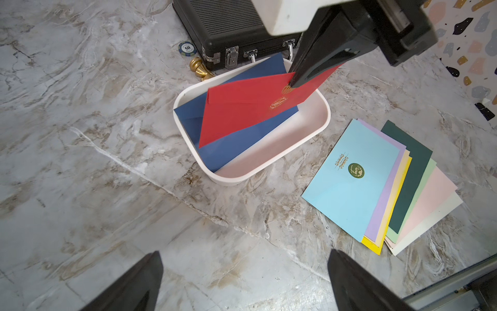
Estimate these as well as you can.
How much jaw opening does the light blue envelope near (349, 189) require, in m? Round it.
I'd put it at 0.12 m.
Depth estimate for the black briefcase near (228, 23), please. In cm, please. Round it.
Around 33 cm.
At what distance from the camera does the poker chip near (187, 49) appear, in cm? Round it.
I'd say 37 cm.
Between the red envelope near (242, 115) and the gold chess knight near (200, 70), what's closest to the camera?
the red envelope
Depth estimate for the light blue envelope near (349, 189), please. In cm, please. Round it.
That's 32 cm.
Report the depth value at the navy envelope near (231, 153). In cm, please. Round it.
30 cm or so.
